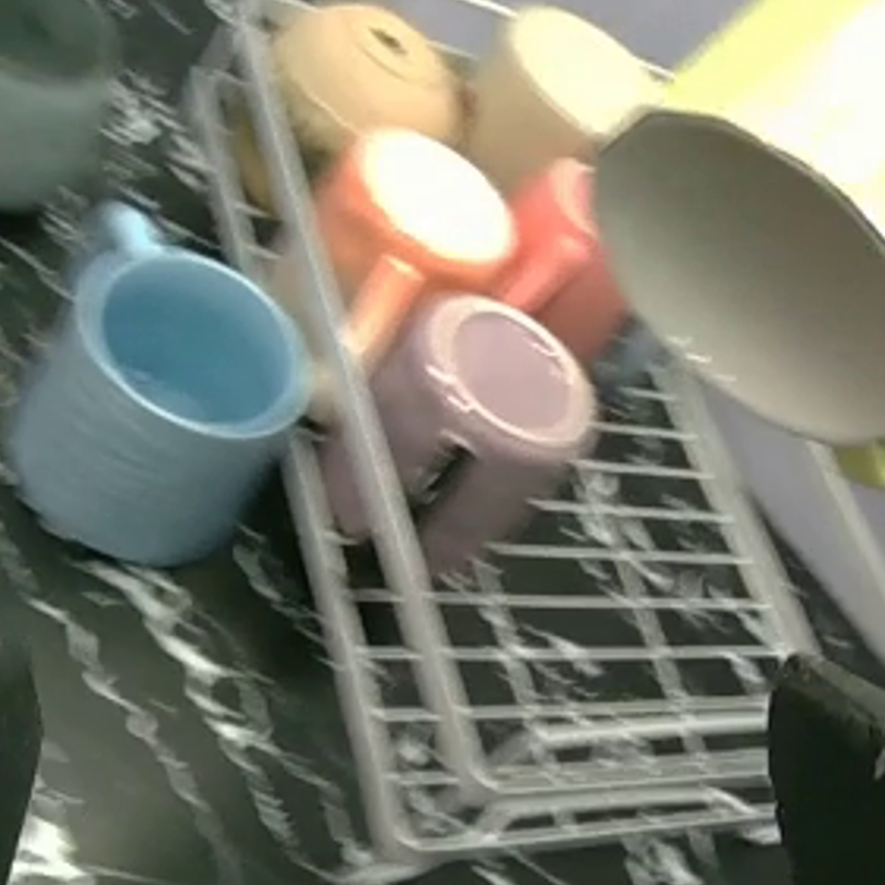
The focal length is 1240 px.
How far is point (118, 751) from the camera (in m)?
0.453
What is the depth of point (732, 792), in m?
0.598
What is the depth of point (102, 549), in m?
0.491
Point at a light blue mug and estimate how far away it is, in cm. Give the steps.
Position in the image: (114, 439)
Opposite edges: (99, 549), (221, 265)
Apparent span = √((221 - 99)² + (549 - 265)²) = 309 px
Actual span ≈ 12.3 cm
Distance from the camera = focal length · actual span / apparent span = 1240 · 12.3 / 309 = 49.4 cm
